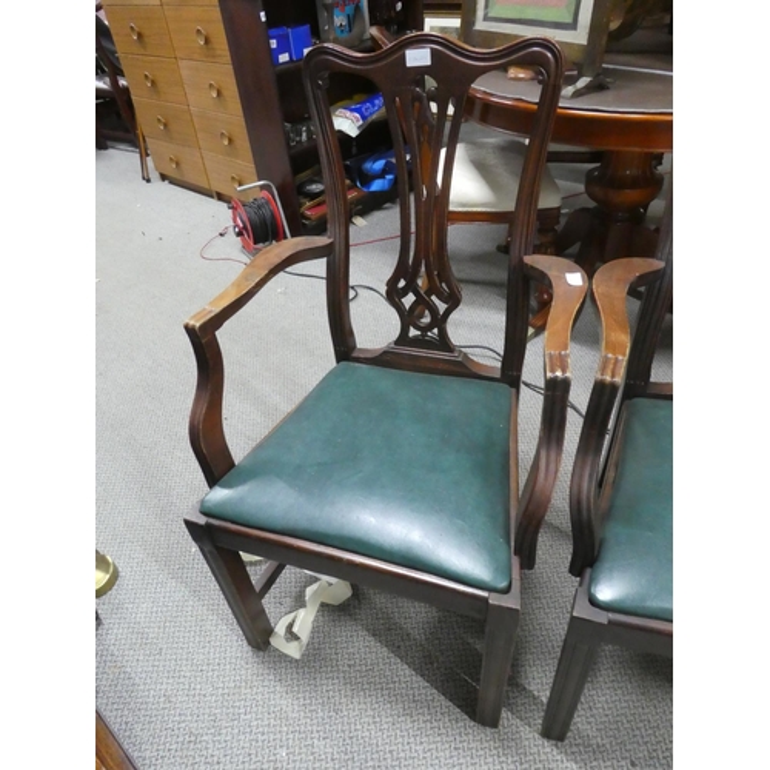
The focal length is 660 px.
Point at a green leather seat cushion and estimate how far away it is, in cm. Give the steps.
Pixel: (388, 473)
Edge pixels: (231, 470), (508, 482)
Apparent size = sqrt((508 - 231)^2 + (482 - 470)^2) = 277 px
True size: about 41.8 cm
Distance = focal length * true size / apparent size = 660 * 41.8 / 277 = 99.6 cm
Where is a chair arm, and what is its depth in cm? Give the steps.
Pixel: (604, 399)
Edge pixels: (576, 575), (629, 257)
Apparent size = sqrt((629 - 576)^2 + (575 - 257)^2) = 322 px
True size: about 42.1 cm
Distance = focal length * true size / apparent size = 660 * 42.1 / 322 = 86.3 cm
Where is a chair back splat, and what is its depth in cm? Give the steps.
Pixel: (431, 190)
Edge pixels: (428, 36), (428, 368)
Apparent size = 368 - 36 = 332 px
True size: about 56.3 cm
Distance = focal length * true size / apparent size = 660 * 56.3 / 332 = 111.9 cm
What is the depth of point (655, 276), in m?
1.05
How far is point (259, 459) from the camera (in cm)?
103.8
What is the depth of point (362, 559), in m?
0.93
